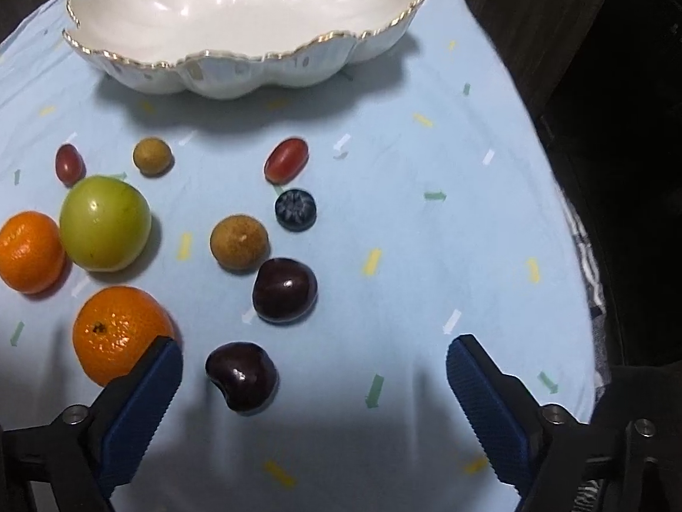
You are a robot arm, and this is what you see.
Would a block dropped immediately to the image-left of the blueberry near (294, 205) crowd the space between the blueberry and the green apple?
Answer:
Yes
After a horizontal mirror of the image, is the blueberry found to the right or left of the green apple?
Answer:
Left
